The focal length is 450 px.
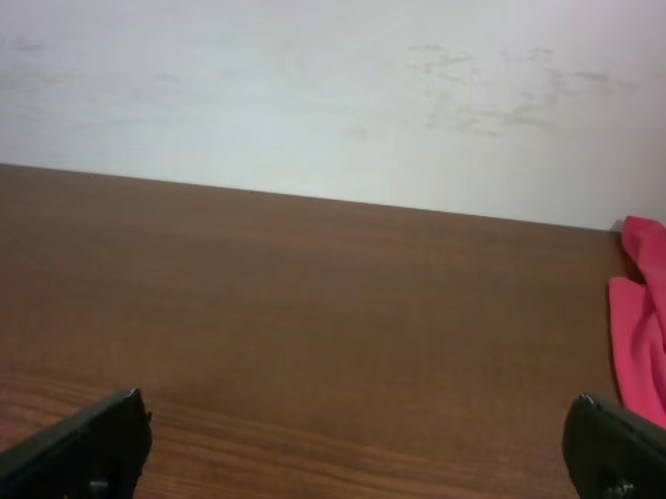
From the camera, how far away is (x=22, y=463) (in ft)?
0.210

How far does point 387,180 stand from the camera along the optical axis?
613 millimetres

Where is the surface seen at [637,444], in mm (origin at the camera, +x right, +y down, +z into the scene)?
(49, 31, 69)

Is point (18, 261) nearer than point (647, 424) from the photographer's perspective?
No

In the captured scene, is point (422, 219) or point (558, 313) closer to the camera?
point (558, 313)

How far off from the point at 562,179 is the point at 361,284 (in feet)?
1.042

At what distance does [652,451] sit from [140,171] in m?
0.709

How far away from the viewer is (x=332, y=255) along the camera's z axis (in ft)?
1.674

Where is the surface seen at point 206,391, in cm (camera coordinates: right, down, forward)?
(-9.1, 10.3, 33.1)

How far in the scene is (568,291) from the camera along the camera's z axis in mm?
459

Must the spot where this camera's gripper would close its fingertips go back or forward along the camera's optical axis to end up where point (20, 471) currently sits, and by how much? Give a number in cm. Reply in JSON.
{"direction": "back", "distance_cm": 3.2}

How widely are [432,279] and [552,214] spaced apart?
0.241 meters

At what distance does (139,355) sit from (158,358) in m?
0.016

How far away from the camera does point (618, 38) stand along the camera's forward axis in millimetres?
486

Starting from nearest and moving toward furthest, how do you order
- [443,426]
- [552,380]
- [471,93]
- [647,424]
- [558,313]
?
[647,424] < [443,426] < [552,380] < [558,313] < [471,93]

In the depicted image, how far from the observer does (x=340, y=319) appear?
16.09 inches

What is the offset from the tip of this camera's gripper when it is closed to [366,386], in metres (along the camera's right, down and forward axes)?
(0.021, 0.069, 0.244)

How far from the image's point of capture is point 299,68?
1.856ft

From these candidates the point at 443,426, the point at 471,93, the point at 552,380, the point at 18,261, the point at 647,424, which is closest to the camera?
the point at 647,424

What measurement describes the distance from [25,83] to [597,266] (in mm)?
790

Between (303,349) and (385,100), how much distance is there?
34.4 cm

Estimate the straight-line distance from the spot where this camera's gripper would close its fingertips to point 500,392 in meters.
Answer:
0.279

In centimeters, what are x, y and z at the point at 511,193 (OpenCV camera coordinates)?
(23.9, -7.5, 59.0)

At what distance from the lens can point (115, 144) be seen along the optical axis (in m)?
0.662

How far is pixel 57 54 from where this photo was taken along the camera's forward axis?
2.018 feet

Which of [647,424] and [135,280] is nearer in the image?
[647,424]

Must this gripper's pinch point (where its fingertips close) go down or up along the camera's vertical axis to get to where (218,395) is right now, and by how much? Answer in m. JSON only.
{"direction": "down", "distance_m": 0.070}
